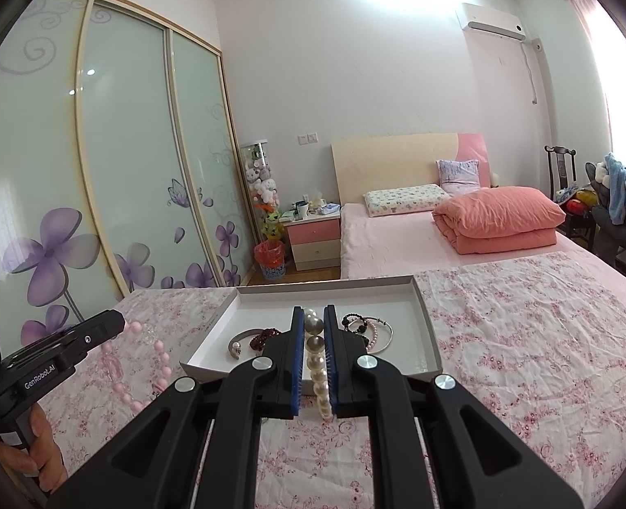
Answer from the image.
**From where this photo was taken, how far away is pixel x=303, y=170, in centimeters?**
223.8 cm

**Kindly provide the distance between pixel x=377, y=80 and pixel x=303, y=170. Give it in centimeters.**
111.1 cm

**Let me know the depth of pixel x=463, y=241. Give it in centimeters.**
106.5 cm

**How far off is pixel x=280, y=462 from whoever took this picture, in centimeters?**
18.1 cm

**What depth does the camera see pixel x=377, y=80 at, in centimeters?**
181.3 cm

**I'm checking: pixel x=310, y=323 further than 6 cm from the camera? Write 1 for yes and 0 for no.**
1

